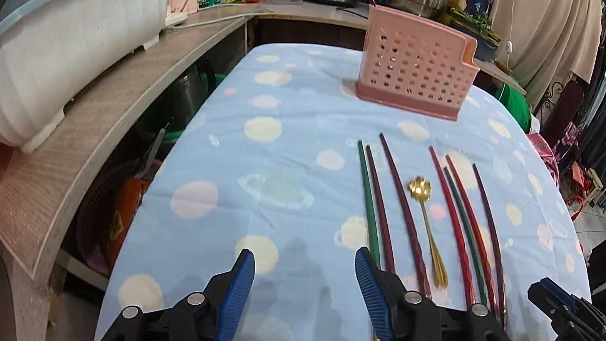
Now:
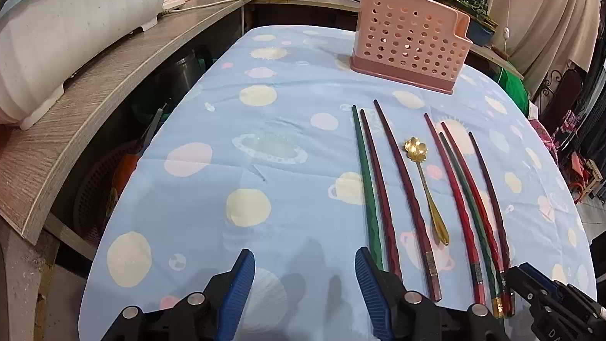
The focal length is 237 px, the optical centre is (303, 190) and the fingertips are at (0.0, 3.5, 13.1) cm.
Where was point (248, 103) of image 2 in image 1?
[253, 137]
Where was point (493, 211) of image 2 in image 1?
[492, 247]
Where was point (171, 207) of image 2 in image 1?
[180, 251]
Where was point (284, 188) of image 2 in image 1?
[291, 235]
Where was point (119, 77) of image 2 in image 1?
[120, 107]
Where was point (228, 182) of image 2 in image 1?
[236, 227]
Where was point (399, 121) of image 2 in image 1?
[404, 156]
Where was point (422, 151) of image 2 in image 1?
[427, 191]
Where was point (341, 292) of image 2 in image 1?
[344, 333]
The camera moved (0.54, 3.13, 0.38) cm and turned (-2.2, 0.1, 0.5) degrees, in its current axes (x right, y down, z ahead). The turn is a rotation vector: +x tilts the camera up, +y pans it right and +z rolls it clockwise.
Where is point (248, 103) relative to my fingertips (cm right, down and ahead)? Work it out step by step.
In image 1: (253, 137)
Lens distortion: too large to triangulate
Depth by eye ≈ 25.7 cm
Right of the camera ≈ -6.4 cm
Down from the camera ≈ -10.1 cm
From the fingertips = (right, down, depth) - fingertips = (-6.4, -10.1, 25.7) - (0.0, 3.5, 13.1) = (-6.4, -13.6, 12.6) cm
Is that point where the fingertips would close? no
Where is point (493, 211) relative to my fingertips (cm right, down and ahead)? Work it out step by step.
In image 1: (492, 247)
Lens distortion: too large to triangulate
Depth by eye ≈ 19.3 cm
Right of the camera ≈ 20.3 cm
Down from the camera ≈ 2.3 cm
From the fingertips = (right, down, depth) - fingertips = (20.3, 2.3, 19.3) - (0.0, 3.5, 13.1) = (20.3, -1.2, 6.2) cm
Is that point where the fingertips would close? no
